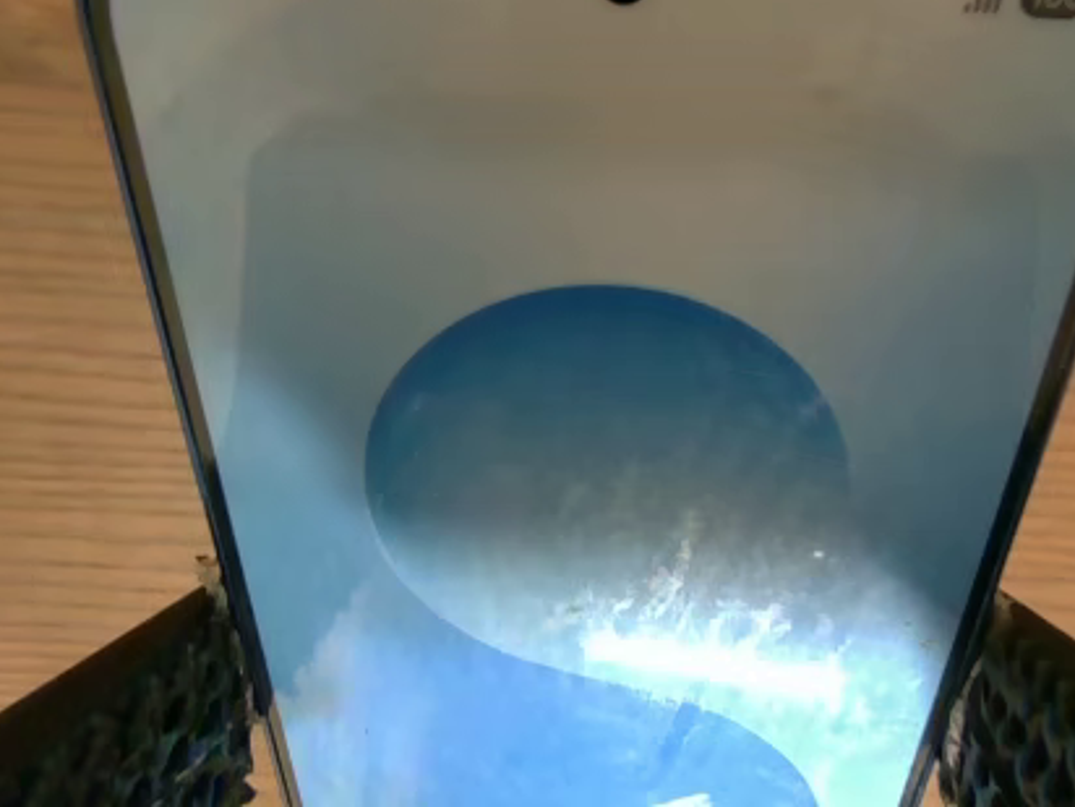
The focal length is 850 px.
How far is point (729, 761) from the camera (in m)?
0.090
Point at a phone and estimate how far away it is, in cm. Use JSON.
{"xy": [632, 176], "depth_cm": 6.4}
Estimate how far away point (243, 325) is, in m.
0.070
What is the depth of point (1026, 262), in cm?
6.6
